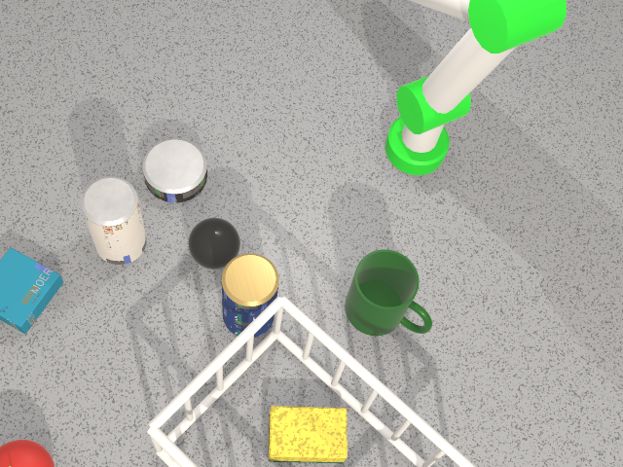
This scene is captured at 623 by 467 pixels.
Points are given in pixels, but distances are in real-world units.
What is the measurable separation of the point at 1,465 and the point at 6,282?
23.4 centimetres

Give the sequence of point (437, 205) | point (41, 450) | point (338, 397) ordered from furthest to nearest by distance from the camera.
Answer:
point (437, 205), point (338, 397), point (41, 450)

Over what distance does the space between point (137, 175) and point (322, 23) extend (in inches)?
14.95

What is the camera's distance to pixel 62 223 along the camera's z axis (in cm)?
109.1

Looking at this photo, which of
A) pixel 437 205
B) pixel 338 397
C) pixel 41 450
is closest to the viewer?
pixel 41 450

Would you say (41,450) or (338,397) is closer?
(41,450)

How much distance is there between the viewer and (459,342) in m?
1.067

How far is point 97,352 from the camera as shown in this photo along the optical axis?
1.020 meters

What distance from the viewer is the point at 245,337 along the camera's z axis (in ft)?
2.996

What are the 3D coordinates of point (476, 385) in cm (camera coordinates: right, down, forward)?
(20.8, 19.2, 104.4)

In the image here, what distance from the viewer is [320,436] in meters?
0.965

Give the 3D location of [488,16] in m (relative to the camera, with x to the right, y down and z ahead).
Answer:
(0.176, -0.217, 0.827)

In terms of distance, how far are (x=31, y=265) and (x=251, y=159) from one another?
0.327m

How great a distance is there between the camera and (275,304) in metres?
0.932

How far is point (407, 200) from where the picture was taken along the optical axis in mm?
1152

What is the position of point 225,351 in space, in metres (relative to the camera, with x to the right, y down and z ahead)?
(-0.094, 0.129, 0.903)

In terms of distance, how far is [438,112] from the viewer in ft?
3.439

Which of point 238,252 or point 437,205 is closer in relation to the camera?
point 238,252

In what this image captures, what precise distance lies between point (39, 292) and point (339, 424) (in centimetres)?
40.0

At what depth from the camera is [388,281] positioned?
1.080m

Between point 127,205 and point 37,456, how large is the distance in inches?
11.70

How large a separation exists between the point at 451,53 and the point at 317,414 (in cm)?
44.7
